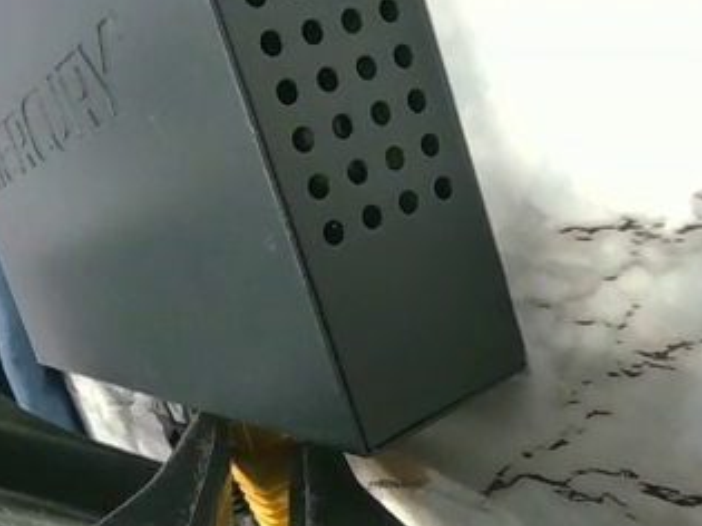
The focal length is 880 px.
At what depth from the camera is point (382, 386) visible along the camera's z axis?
93 millimetres

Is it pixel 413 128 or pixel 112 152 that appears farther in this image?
pixel 112 152

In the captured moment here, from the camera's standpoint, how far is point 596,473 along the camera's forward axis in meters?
0.10

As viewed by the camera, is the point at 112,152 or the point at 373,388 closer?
the point at 373,388

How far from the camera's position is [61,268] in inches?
6.64

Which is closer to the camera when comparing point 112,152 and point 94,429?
point 112,152

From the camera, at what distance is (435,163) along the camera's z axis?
0.10 metres

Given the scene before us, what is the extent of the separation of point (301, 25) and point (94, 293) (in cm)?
8.3

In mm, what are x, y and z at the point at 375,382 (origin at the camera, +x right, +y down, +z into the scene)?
(3, 13, 93)

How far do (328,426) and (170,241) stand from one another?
0.04 m

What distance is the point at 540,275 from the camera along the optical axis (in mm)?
98

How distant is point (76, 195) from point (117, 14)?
0.153 ft

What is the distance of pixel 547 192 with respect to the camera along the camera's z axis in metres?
0.09

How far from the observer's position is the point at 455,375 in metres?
0.10

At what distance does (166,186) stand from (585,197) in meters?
0.05

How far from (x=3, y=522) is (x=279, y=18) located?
10.7cm

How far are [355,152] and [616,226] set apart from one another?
2.7 centimetres

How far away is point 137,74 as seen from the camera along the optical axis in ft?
0.34

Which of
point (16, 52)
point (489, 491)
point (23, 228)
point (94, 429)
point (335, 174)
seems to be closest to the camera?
point (335, 174)

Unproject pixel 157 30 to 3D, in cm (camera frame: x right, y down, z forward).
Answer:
(-2.1, -2.5, 9.5)

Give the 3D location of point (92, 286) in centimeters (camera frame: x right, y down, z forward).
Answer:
(-4.6, 0.4, 15.5)

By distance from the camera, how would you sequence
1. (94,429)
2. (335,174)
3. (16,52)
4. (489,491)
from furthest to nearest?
(94,429) > (16,52) > (489,491) > (335,174)

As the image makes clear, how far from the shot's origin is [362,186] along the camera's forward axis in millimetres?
92
